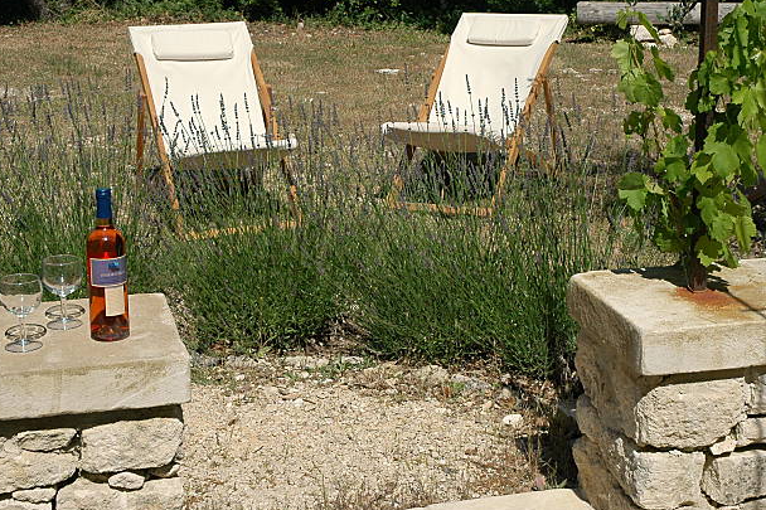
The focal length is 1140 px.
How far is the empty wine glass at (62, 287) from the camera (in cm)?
267.4
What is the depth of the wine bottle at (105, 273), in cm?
255.3
